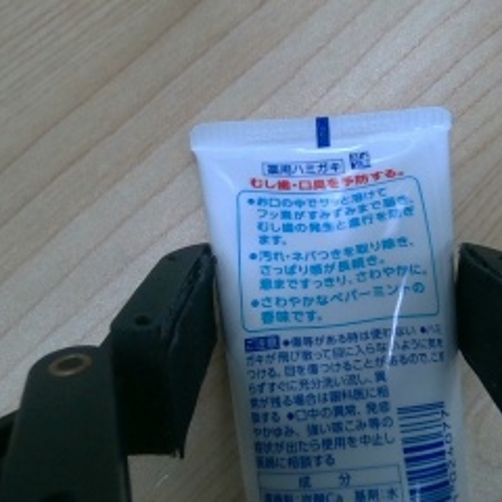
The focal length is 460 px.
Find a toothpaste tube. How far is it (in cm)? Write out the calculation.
Location: (327, 185)
Opposite edges: (223, 312), (453, 303)
Span in pixels = √((453 - 223)² + (312 - 303)²) = 230 px
True span ≈ 4.3 cm
Depth = focal length · true span / span in pixels = 460 · 4.3 / 230 = 8.6 cm
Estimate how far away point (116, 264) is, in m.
0.112
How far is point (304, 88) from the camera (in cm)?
11.5
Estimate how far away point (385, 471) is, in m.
0.089
